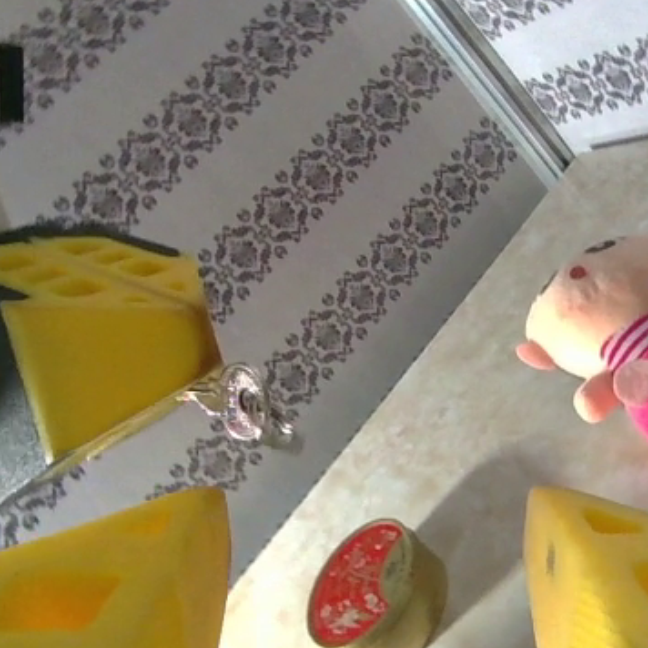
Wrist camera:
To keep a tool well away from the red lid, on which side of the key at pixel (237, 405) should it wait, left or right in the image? left
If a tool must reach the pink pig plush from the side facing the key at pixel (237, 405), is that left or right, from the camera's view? left
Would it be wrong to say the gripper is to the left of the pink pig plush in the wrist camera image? no
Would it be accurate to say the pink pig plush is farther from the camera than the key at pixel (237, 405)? yes
